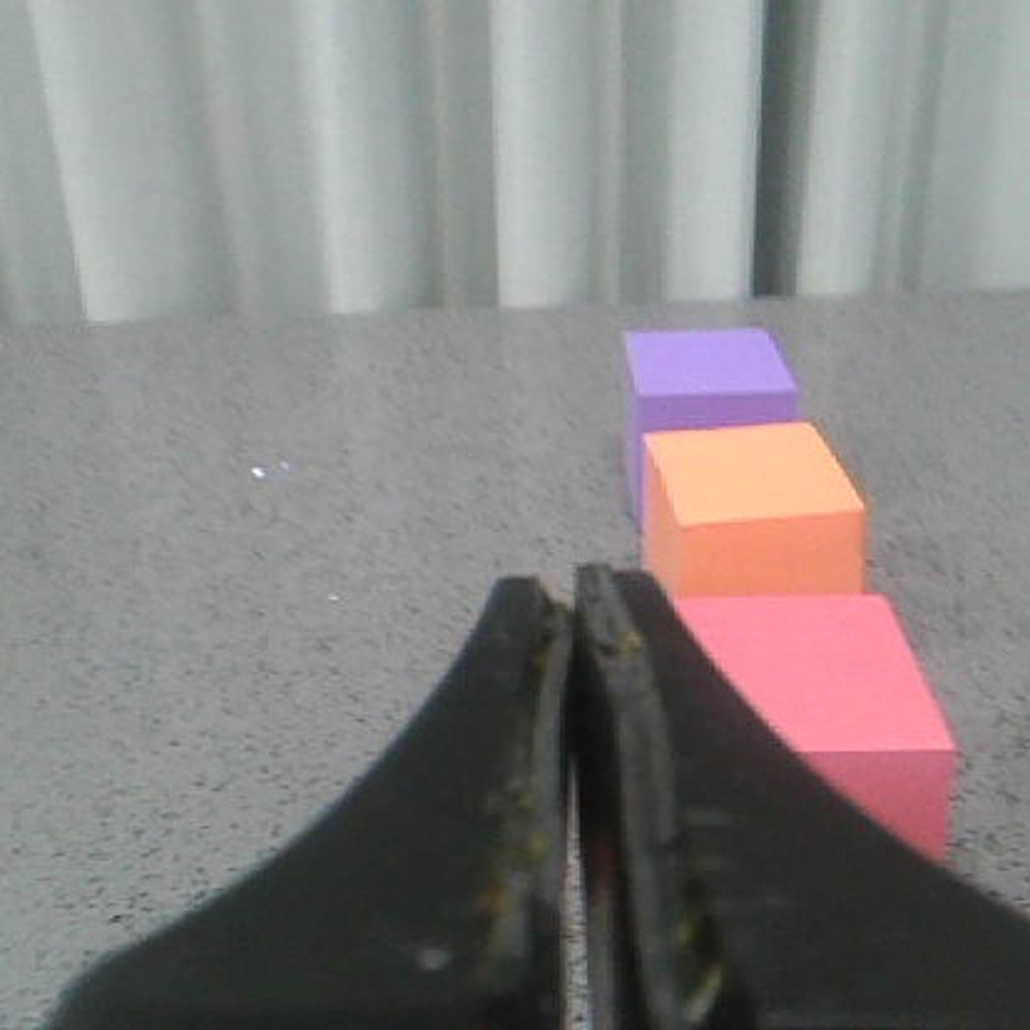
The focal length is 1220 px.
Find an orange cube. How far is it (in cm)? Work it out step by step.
Pixel: (752, 506)
Endpoints: (644, 511), (863, 507)
Apparent size = sqrt((863 - 644)^2 + (511 - 507)^2) = 219 px
True size ≈ 7.5 cm
Depth = focal length * true size / apparent size = 1220 * 7.5 / 219 = 41.8 cm
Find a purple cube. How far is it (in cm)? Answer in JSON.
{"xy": [692, 376], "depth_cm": 47.3}
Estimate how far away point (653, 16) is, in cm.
66.5
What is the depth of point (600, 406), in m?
0.585
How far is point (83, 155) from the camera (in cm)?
65.2
